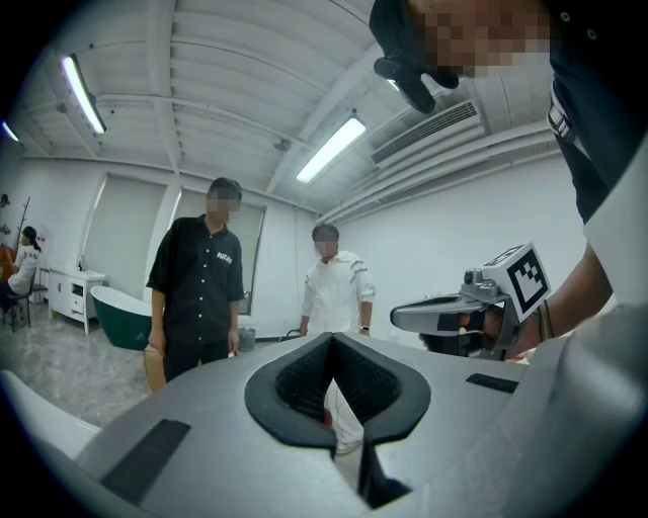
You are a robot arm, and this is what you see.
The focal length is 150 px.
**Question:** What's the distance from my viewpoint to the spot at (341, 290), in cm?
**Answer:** 101.4 centimeters

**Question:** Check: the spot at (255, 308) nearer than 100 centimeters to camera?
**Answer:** no

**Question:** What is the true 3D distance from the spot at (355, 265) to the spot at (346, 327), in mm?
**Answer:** 428 millimeters

